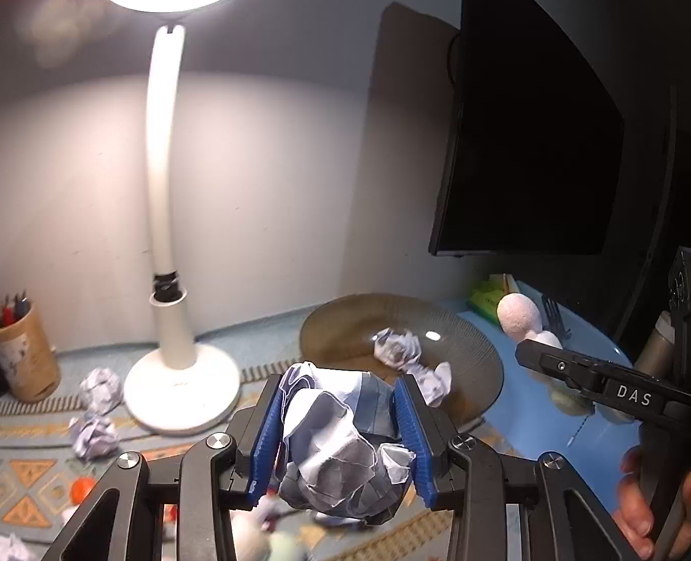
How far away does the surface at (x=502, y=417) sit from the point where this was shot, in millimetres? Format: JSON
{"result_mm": 373}
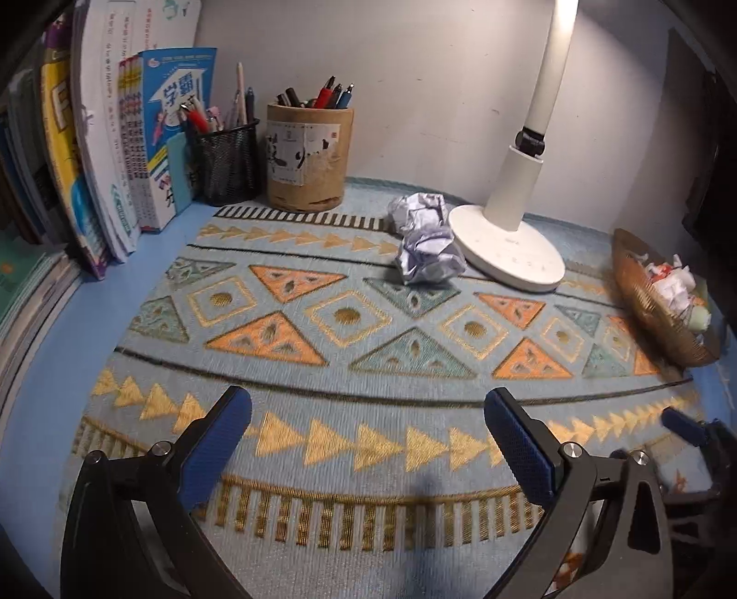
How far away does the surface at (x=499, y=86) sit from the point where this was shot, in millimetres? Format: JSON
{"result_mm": 250}
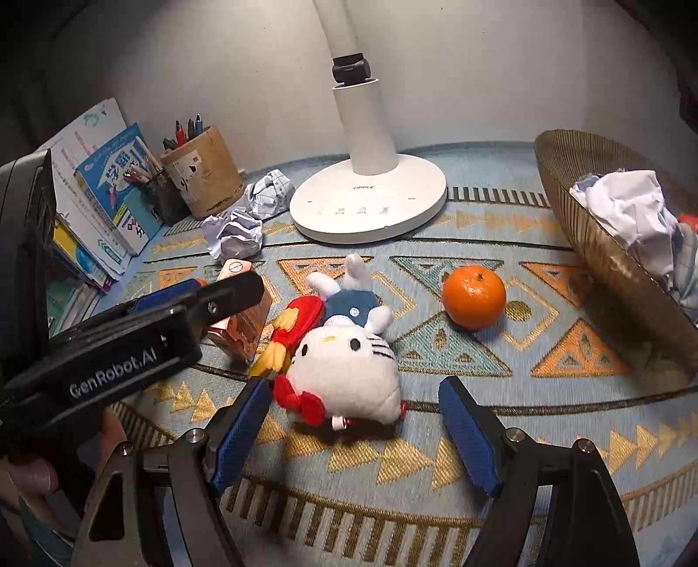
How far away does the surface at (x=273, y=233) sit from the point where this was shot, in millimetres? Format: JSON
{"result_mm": 266}
